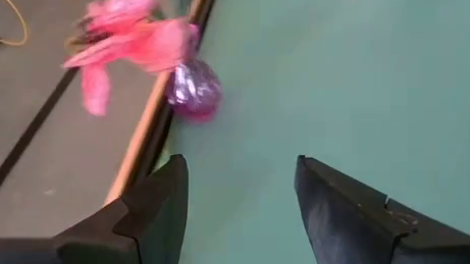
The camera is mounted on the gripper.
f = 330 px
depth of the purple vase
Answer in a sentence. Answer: Looking through the camera, the purple vase is about 341 mm away.
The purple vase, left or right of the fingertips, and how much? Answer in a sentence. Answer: The lateral shift required before the jaws line up with the purple vase is 31 mm to the left.
